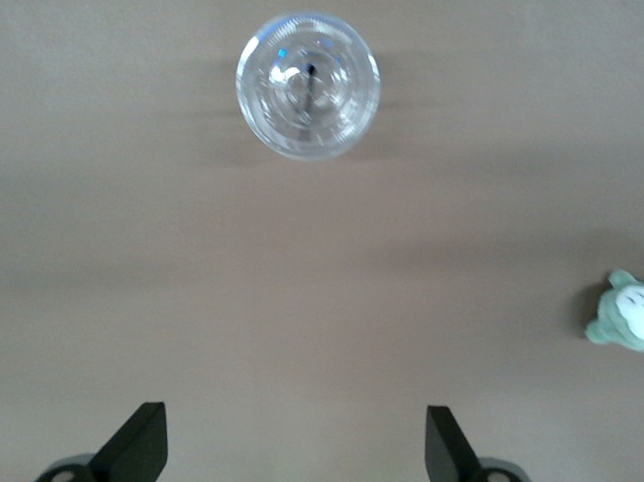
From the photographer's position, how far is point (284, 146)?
0.33 m

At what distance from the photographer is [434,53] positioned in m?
0.44

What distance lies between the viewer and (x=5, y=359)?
550 mm

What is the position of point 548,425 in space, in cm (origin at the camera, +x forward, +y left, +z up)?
(59.2, -31.2, -25.5)

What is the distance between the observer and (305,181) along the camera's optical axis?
0.48 meters

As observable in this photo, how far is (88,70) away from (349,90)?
0.931 ft

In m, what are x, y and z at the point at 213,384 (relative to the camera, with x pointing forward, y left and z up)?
(0.564, 0.139, -0.185)

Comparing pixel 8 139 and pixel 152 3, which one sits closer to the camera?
pixel 152 3

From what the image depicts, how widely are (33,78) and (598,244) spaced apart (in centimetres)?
63.0

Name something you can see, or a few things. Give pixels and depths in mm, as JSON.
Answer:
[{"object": "soft green plush", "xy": [641, 313], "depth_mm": 466}]

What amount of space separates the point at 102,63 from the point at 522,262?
0.49 metres

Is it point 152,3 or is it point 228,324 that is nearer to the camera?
point 152,3

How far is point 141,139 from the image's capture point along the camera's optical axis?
1.517 ft

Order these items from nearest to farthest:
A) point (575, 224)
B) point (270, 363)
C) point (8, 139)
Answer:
point (8, 139) → point (575, 224) → point (270, 363)

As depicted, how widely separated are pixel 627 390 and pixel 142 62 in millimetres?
706

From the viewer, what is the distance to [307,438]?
0.59m

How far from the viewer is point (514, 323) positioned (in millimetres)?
538

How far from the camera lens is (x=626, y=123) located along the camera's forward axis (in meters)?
0.46
